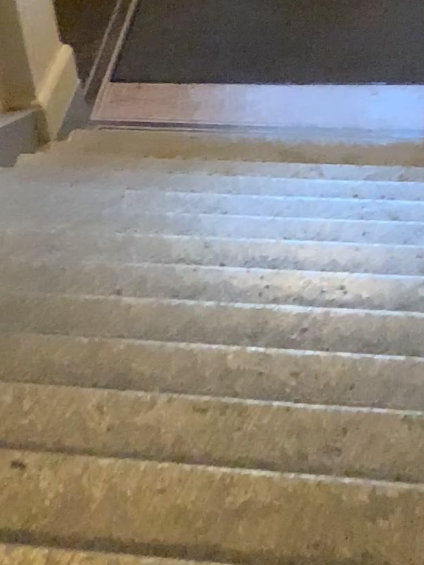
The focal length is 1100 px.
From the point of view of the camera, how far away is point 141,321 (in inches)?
125

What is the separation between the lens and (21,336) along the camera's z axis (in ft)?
10.0

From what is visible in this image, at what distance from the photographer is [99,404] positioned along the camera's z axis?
265cm

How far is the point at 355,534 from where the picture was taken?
208 centimetres

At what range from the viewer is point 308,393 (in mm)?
2735

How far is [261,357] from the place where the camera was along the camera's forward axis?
2945 mm

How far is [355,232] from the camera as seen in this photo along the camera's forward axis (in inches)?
163
